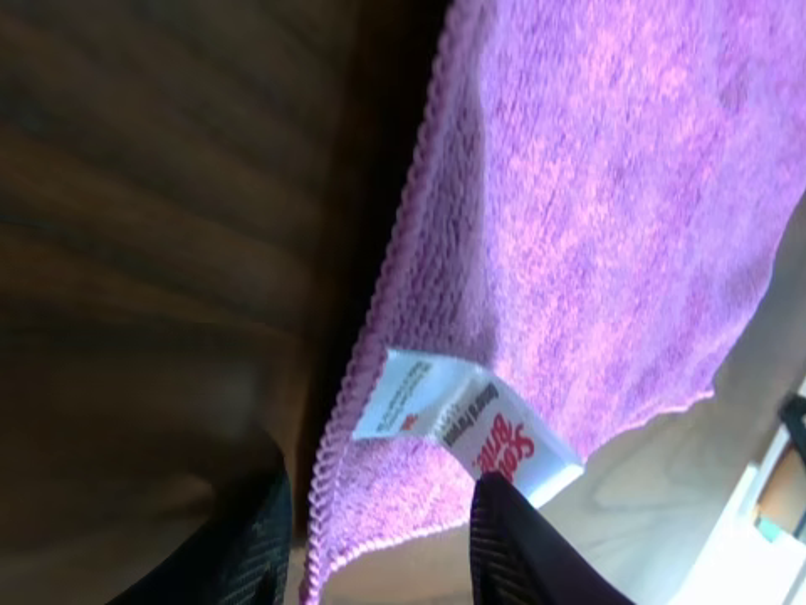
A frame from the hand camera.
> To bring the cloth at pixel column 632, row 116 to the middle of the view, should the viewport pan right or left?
right
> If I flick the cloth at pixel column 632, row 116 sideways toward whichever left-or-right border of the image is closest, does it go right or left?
right
